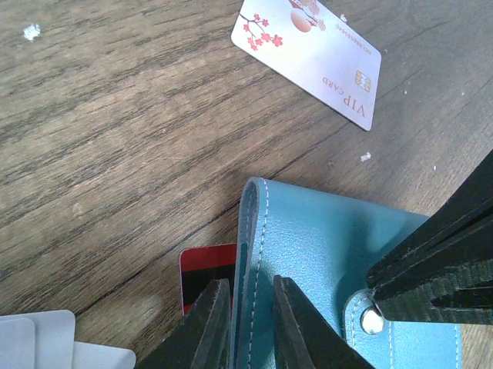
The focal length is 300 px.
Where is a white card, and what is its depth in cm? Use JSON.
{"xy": [89, 357], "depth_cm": 8.3}
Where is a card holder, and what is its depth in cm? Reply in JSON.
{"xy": [317, 238], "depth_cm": 10.6}
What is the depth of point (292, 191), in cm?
10.8
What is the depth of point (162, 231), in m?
0.10
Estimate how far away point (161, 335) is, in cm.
9.4
